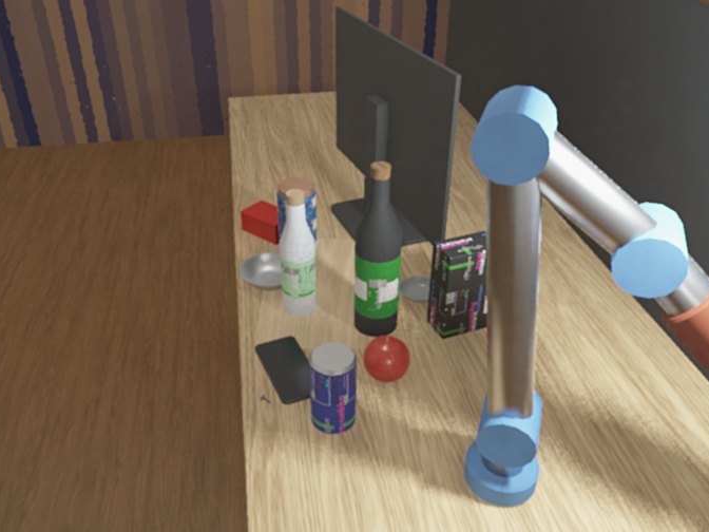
* **the phone at pixel (x=286, y=368) or the bowl at pixel (x=415, y=288) farther away:** The bowl.
* **the spot at pixel (x=21, y=486) depth from viewpoint:** 1.78 metres.
* **nearer to lens (the spot at pixel (x=278, y=219) / the spot at pixel (x=338, y=388)):** The spot at pixel (x=338, y=388).
* **the phone at pixel (x=286, y=368) distance from the bowl at pixel (x=415, y=288):** 0.32 metres.
